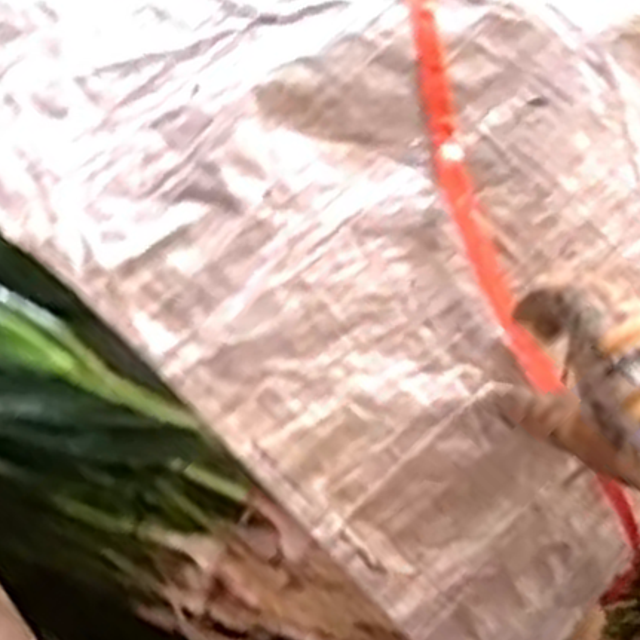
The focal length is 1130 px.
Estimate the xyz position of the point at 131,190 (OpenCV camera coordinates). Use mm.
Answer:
(-107, -75, 661)

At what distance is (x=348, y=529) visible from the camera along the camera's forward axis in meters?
0.60

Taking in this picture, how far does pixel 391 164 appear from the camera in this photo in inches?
25.79

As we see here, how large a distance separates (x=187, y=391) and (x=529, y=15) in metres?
0.30

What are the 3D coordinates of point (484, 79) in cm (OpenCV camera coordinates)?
(9.9, -14.4, 66.8)

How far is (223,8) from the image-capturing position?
706 mm

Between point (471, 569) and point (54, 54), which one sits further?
point (54, 54)

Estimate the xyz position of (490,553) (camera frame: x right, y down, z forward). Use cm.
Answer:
(9.2, 12.5, 61.0)

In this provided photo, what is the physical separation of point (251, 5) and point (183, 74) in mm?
63

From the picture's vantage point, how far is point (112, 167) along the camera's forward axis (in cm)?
66.9

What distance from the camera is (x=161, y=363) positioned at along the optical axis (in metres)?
0.62

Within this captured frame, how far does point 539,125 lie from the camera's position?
65.8 centimetres

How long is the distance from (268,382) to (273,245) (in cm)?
7.7

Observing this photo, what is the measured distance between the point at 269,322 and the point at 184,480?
101 mm

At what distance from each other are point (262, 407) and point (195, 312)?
6.5cm

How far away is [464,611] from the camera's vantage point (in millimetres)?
601

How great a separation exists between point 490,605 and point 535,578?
0.111 feet

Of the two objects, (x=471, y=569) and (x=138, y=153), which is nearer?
(x=471, y=569)

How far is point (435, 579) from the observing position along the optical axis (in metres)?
0.60

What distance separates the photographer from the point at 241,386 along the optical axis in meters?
0.61
